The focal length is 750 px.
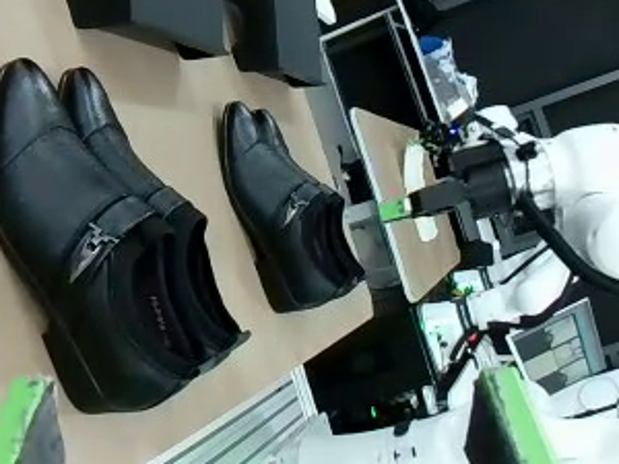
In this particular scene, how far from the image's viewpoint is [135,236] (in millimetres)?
506

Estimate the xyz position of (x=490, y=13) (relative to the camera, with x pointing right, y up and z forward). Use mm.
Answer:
(1173, 1391, 4581)

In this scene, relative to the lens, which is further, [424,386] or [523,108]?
[523,108]

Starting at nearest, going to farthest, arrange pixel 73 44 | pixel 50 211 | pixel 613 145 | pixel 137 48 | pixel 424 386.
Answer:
pixel 50 211 < pixel 73 44 < pixel 137 48 < pixel 613 145 < pixel 424 386

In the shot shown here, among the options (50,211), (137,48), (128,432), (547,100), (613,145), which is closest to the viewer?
(50,211)

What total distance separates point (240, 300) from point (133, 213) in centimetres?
33.3

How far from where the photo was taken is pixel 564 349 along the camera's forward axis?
9.445ft

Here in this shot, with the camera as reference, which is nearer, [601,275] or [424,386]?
[601,275]

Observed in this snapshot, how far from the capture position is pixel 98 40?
702mm

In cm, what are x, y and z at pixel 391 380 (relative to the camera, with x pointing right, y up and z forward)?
(23.8, -43.3, 214.3)

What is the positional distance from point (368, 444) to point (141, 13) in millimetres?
726

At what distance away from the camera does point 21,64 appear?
515 mm

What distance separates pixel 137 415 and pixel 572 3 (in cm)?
450.1

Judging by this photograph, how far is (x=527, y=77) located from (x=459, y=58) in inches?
18.13

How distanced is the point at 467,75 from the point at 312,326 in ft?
12.919

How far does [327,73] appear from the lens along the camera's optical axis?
1257 millimetres

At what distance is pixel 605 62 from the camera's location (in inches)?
172.02

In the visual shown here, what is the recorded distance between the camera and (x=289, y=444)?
3.705 feet

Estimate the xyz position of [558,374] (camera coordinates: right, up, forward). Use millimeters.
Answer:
(1013, -586, 2909)

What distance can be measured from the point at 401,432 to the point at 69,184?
2.473ft

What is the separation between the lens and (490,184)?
0.909 m

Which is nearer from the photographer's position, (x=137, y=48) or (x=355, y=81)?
(x=137, y=48)

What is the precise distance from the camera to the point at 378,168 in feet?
7.017
